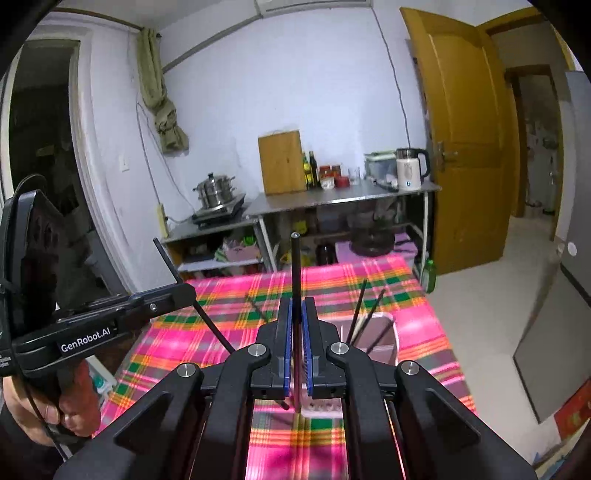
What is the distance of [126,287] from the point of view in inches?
49.32

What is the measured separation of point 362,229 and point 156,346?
141.3 cm

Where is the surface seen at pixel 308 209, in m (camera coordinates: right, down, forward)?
(0.105, -0.276, 1.613)

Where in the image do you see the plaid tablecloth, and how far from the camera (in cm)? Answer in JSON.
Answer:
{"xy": [229, 332], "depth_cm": 51.4}

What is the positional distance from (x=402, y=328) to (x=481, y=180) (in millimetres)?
1455

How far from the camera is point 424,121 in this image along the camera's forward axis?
52.39 inches

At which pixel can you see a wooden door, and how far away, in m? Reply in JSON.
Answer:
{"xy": [465, 147], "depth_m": 1.059}

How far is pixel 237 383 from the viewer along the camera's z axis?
0.201ft

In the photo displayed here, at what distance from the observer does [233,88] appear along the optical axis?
135.5 centimetres

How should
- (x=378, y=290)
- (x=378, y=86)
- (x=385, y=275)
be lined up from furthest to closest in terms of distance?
(x=378, y=86) > (x=385, y=275) > (x=378, y=290)

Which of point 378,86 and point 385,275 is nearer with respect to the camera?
point 385,275

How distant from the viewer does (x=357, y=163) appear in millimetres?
1539

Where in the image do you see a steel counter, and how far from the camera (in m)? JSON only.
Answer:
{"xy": [347, 195], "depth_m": 1.284}

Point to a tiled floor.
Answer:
(491, 317)

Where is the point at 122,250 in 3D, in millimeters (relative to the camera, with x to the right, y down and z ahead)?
(-1052, 12, 1099)

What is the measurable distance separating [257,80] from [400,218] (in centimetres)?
148.4

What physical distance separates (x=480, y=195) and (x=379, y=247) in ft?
2.938

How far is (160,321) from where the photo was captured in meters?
0.584

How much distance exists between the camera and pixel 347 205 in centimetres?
159.2

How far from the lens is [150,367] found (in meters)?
0.424

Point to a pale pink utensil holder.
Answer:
[384,345]

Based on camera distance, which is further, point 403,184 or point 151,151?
point 151,151
